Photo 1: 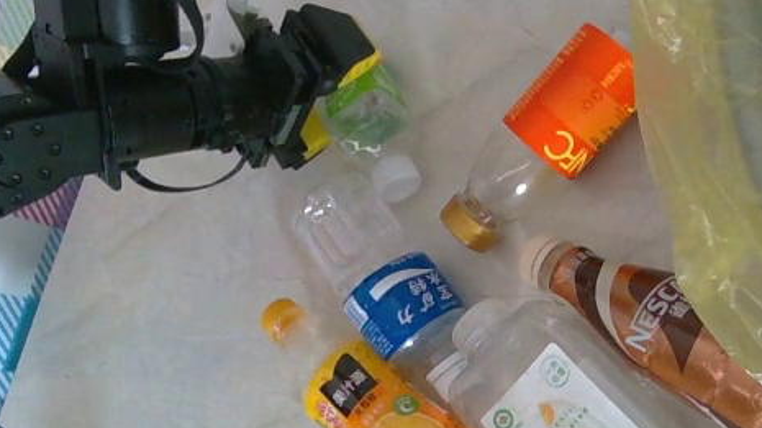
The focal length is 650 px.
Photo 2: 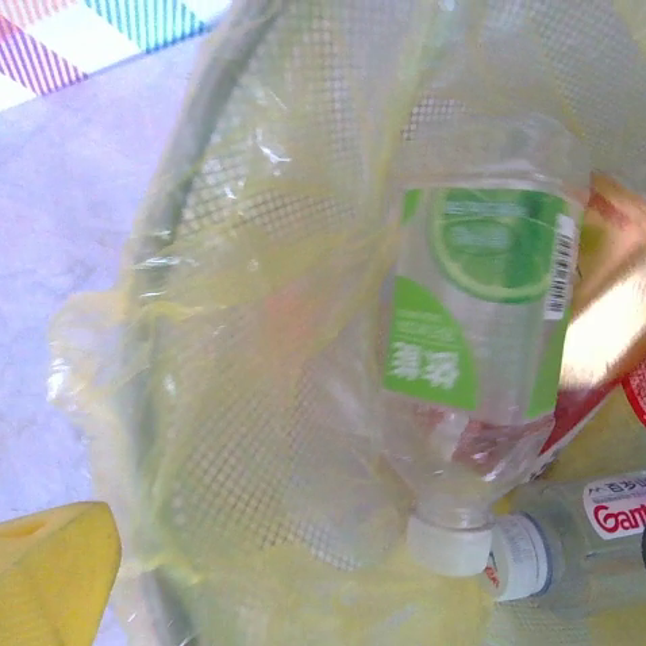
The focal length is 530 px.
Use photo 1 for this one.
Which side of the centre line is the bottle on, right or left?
right

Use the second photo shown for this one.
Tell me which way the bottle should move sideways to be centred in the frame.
left

